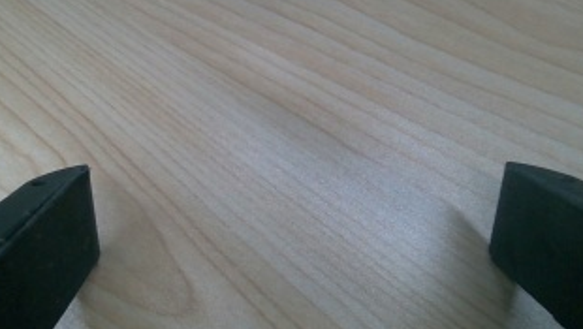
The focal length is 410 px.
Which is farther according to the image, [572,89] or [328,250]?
[572,89]

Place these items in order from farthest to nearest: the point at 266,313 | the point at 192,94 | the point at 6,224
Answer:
the point at 192,94, the point at 266,313, the point at 6,224

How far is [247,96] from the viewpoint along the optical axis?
114 millimetres

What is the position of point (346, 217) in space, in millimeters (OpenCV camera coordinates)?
(13, 13, 102)

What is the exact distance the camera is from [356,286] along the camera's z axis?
0.10 m

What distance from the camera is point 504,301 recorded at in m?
0.10

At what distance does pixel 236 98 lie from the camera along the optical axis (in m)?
0.11

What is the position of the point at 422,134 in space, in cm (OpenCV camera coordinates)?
(3.5, -0.8, 11.3)

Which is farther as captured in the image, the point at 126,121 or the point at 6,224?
the point at 126,121

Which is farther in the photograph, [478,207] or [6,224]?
[478,207]

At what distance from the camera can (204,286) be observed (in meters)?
0.09

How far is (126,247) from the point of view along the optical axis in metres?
0.09

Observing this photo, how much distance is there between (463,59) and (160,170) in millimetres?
94

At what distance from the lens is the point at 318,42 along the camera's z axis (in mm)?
125

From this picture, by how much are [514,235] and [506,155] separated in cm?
3.6

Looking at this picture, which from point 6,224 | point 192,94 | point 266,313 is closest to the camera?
point 6,224

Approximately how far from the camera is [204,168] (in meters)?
0.10

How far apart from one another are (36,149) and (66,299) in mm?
51

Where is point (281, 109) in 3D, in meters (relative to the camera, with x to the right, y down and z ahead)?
(-0.003, -0.015, 0.113)

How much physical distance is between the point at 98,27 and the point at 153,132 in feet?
0.14

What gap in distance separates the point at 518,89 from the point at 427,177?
0.136 ft

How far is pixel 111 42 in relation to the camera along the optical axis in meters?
0.12

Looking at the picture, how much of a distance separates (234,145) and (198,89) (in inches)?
0.83
